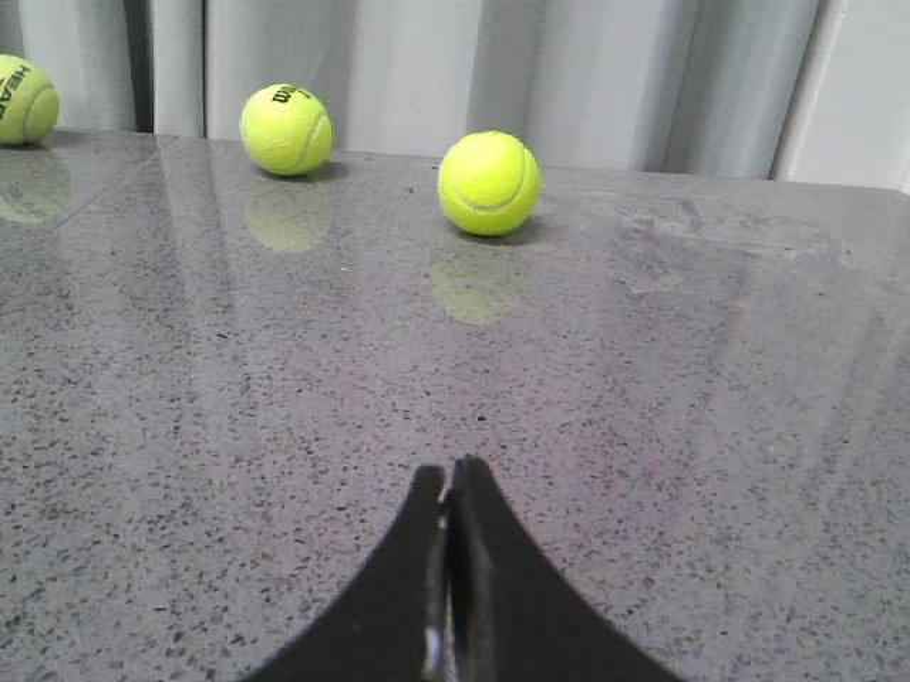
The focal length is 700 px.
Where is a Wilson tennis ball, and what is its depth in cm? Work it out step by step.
Location: (286, 124)
Edges: (241, 130), (332, 130)
Span in pixels = 332 - 241 = 91 px
Actual span ~ 6.6 cm
Distance from the camera = focal length * actual span / span in pixels = 700 * 6.6 / 91 = 50.8 cm
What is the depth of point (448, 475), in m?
0.23
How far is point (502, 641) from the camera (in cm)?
6.7
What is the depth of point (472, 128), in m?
0.64
